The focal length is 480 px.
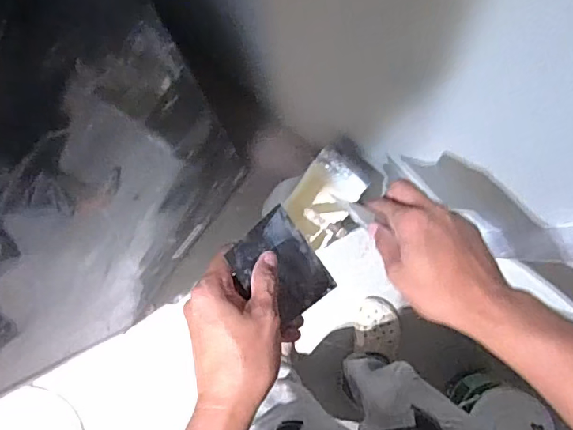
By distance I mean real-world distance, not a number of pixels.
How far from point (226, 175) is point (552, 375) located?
82.4 cm

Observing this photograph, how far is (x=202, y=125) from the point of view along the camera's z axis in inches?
40.20

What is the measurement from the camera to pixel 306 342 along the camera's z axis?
127.9cm

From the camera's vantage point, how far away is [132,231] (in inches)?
41.17

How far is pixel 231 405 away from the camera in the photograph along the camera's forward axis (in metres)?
0.34

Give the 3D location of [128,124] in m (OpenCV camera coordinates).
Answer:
(-0.325, -0.186, 0.981)

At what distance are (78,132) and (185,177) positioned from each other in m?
0.25

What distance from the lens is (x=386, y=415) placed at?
0.79 m

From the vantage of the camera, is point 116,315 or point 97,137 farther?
point 116,315

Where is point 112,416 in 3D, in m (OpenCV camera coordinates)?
(-0.470, 0.543, 1.288)

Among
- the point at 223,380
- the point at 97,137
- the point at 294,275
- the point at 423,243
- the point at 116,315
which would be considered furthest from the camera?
the point at 116,315

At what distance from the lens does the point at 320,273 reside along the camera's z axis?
46.4 centimetres

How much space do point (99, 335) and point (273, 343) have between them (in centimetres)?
81.9

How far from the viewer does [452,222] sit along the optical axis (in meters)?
0.41

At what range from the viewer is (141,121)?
99.3 cm

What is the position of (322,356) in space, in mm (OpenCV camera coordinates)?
(90, 361, 1242)

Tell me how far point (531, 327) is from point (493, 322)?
0.03 metres

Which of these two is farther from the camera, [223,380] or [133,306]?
[133,306]

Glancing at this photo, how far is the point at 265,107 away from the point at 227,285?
92.8 centimetres

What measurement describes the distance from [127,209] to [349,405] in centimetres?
71.5

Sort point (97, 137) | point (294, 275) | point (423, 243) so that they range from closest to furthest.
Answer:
point (423, 243), point (294, 275), point (97, 137)

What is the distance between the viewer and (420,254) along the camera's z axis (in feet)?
1.30

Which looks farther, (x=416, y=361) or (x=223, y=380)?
(x=416, y=361)
